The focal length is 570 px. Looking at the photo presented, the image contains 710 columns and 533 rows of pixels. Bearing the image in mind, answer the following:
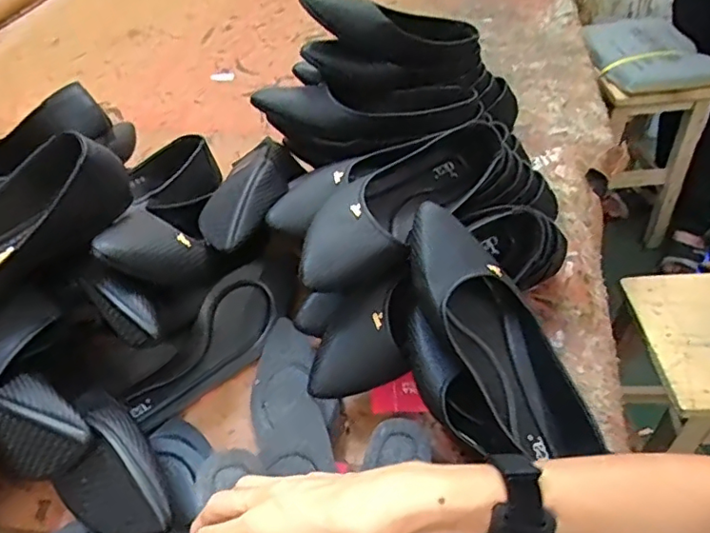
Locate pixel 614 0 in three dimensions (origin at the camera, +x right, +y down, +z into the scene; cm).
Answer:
(82.0, -84.1, 181.7)

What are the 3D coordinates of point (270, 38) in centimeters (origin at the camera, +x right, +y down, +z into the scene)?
(-16.6, -45.0, 113.4)

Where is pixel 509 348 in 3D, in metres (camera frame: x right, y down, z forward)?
(0.131, 0.070, 0.486)

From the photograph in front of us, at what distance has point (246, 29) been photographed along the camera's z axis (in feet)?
3.820

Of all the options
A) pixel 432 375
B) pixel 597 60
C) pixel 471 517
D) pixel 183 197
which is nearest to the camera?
pixel 471 517

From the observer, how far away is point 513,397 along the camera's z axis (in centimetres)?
46.7

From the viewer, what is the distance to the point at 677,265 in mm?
1467

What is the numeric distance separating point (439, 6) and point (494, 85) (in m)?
0.635

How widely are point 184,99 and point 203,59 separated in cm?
14.7

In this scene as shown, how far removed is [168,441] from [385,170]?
0.320m

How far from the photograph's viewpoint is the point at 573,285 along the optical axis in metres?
0.629

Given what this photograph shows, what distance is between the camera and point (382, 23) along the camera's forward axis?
592mm

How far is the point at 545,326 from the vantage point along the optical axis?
60.4 cm

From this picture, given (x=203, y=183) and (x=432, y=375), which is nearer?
(x=432, y=375)

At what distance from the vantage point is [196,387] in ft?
1.824

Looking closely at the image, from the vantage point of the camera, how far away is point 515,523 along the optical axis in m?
0.312

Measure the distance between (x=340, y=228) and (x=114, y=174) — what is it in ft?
0.678

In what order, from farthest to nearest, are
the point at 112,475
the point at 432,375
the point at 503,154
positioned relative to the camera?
the point at 503,154, the point at 432,375, the point at 112,475

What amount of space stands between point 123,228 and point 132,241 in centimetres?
2.0

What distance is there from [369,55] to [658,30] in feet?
3.225

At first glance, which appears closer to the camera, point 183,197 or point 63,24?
point 183,197

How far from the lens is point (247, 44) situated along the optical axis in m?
1.116

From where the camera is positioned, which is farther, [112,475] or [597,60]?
[597,60]
